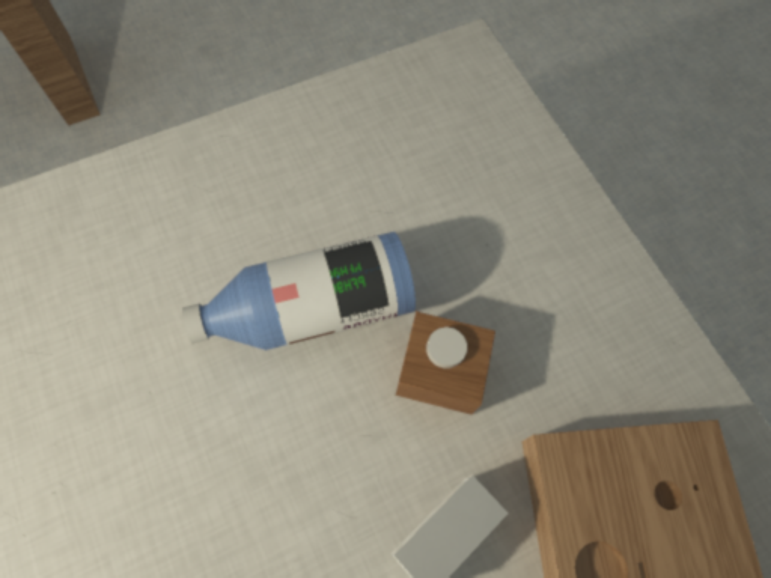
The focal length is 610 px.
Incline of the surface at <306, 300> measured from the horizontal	27°
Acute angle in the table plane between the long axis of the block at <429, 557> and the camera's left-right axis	43°
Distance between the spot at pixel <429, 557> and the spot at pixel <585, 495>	12 cm
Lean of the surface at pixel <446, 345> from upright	90°
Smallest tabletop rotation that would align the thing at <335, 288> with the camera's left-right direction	16°
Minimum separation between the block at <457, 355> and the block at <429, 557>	5 cm
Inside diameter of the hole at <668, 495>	2 cm
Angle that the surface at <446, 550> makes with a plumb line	90°
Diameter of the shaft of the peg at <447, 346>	3 cm
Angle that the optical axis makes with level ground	68°
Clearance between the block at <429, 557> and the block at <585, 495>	3 cm
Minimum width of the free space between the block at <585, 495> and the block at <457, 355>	4 cm
